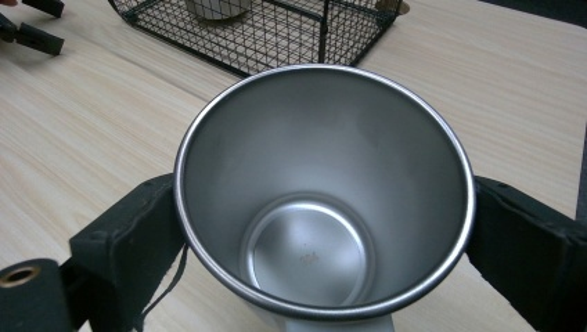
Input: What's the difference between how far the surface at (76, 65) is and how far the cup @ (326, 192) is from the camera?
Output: 22.2 centimeters.
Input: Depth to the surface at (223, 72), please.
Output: 34.8 centimeters.
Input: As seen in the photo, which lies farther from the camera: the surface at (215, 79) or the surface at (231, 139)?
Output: The surface at (215, 79).
